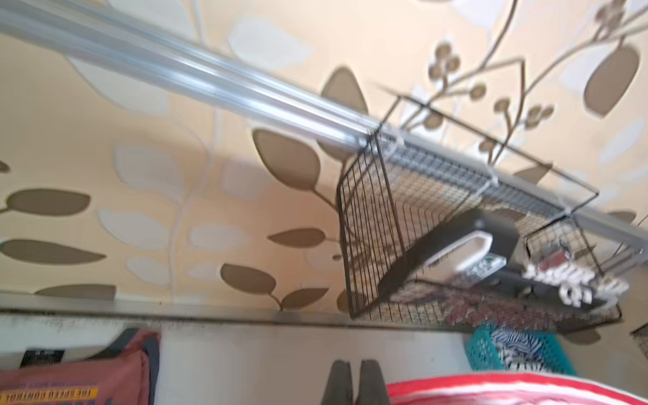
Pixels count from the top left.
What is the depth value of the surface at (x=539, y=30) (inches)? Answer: 11.0 in
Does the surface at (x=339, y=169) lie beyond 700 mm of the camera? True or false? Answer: false
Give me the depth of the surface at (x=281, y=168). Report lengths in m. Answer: 0.372 m
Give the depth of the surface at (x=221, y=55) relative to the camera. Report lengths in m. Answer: 0.279 m
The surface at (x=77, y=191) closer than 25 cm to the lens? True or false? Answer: false
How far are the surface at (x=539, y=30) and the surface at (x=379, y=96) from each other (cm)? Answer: 17.0 cm
